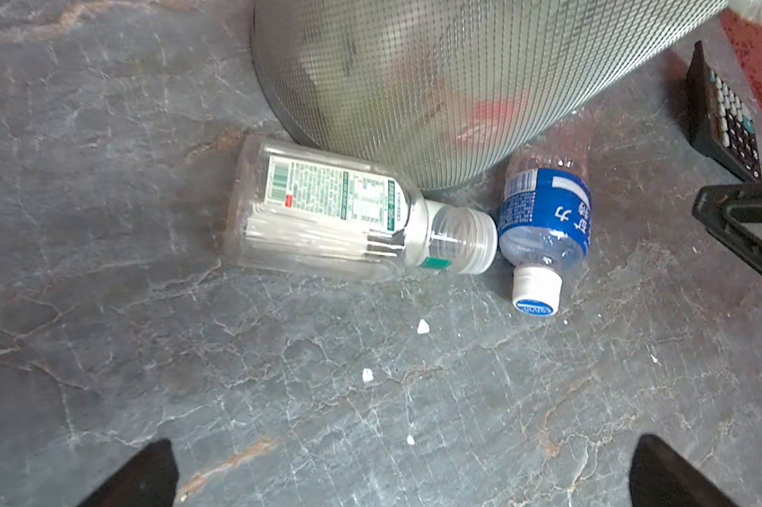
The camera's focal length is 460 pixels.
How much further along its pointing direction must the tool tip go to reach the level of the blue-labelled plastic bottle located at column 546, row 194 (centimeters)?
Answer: 22.4 centimeters
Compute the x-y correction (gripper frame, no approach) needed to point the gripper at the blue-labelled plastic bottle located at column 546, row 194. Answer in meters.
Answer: right by 0.103 meters, down by 0.051 meters
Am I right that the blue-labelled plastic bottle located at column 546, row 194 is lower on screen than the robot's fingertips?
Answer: no
